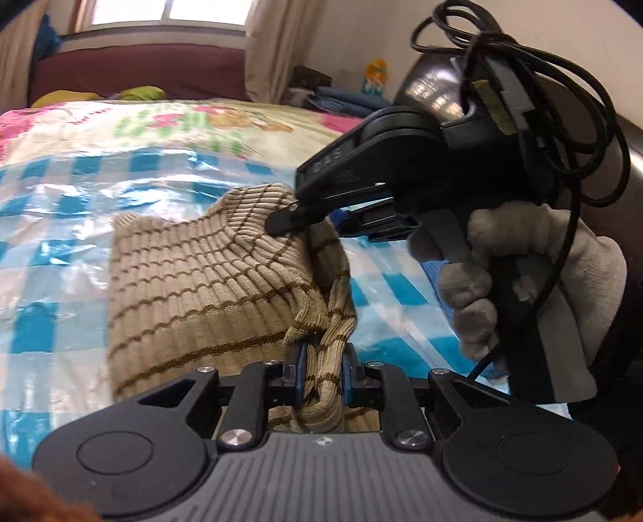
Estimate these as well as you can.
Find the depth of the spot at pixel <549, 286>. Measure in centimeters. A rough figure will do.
Depth: 10 cm.

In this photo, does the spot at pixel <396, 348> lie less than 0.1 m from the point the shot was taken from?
No.

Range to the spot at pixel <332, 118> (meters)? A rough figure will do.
That's 1.15 m.

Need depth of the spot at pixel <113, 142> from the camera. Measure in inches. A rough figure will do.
Roughly 20 in.

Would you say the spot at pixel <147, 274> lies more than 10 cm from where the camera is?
Yes.

